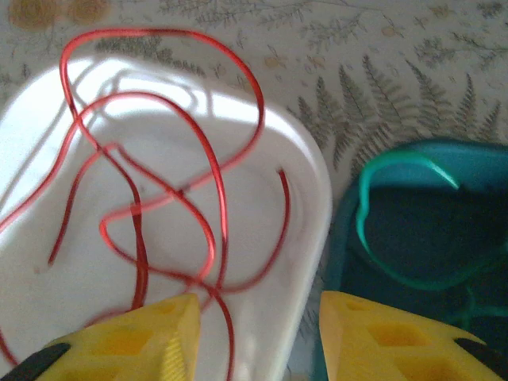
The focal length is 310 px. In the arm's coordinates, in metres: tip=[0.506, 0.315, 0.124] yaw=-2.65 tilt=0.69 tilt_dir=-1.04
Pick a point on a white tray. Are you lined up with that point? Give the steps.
White tray: at (315, 179)
Going straight down, the gripper lands at: (263, 289)
Gap right in the picture ≈ 0.024 m
Gap up in the picture ≈ 0.049 m
Picture right, in the arm's axes = (cos(yaw), sin(yaw)) = (cos(-2.65), sin(-2.65)) = (-0.882, -0.472)
Picture up, in the arm's axes = (-sin(yaw), cos(yaw)) = (0.472, -0.882)
Move = gap right × picture right + gap up × picture up = 0.024 × (-0.882, -0.472) + 0.049 × (0.472, -0.882) = (0.002, -0.055) m
Goal = tip + move = (0.506, 0.315) + (0.002, -0.055) = (0.508, 0.260) m
Distance to move = √(0.002² + (-0.055)²) = 0.055 m
Lined up (within 0.02 m)? 0.055 ≥ 0.02, so no
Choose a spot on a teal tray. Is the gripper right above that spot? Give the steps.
Teal tray: at (476, 163)
Going straight down, the gripper lands at: (263, 289)
Gap right in the picture ≈ 0.103 m
Gap up in the picture ≈ 0.058 m
Picture right, in the arm's axes = (cos(yaw), sin(yaw)) = (cos(-2.65), sin(-2.65)) = (-0.882, -0.472)
Picture up, in the arm's axes = (-sin(yaw), cos(yaw)) = (0.472, -0.882)
Move = gap right × picture right + gap up × picture up = 0.103 × (-0.882, -0.472) + 0.058 × (0.472, -0.882) = (-0.063, -0.100) m
Goal = tip + move = (0.506, 0.315) + (-0.063, -0.100) = (0.443, 0.215) m
Distance to move = √((-0.063)² + (-0.100)²) = 0.118 m
Lined up (within 0.02 m)? 0.118 ≥ 0.02, so no
